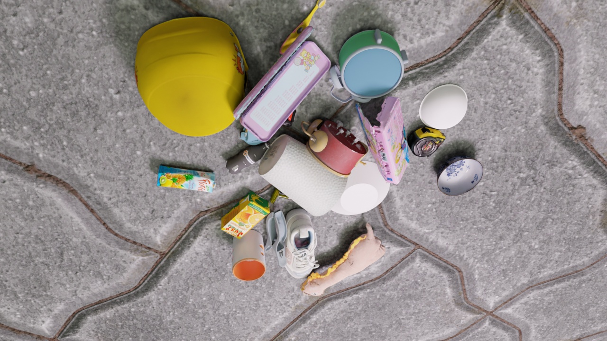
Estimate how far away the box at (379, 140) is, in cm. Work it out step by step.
Edges: (381, 105), (398, 183)
Actual span ≈ 17.4 cm
Span in the image = √((398 − 381)² + (183 − 105)²) = 80 px
Focal length ≈ 440 px
Distance = focal length × actual span ÷ span in the image = 440 × 17.4 ÷ 80 = 95.7 cm
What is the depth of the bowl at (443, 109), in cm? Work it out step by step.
Edges: (419, 106), (467, 106)
Actual span ≈ 10.6 cm
Span in the image = 467 − 419 = 48 px
Distance = focal length × actual span ÷ span in the image = 440 × 10.6 ÷ 48 = 97.2 cm
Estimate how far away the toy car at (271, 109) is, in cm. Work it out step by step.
Edges: (246, 113), (295, 113)
Actual span ≈ 10.1 cm
Span in the image = 295 − 246 = 49 px
Distance = focal length × actual span ÷ span in the image = 440 × 10.1 ÷ 49 = 90.7 cm
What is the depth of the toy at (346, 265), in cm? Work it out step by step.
Edges: (302, 292), (372, 228)
Actual span ≈ 25.8 cm
Span in the image = √((372 − 302)² + (292 − 228)²) = 95 px
Distance = focal length × actual span ÷ span in the image = 440 × 25.8 ÷ 95 = 119.5 cm
